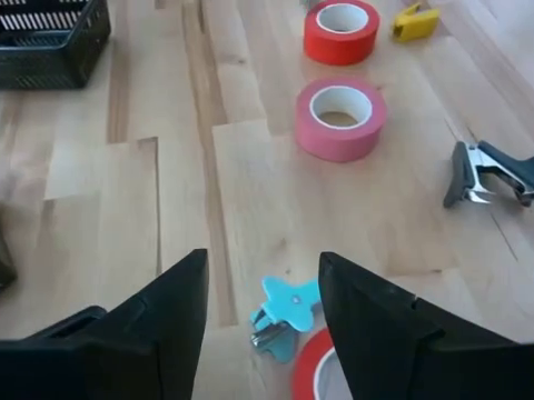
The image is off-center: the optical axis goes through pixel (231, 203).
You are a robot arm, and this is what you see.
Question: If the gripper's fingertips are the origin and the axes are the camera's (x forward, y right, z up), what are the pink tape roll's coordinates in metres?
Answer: (0.158, 0.067, 0.100)

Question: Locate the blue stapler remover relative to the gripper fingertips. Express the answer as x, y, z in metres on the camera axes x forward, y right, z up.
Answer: (0.058, 0.014, -0.034)

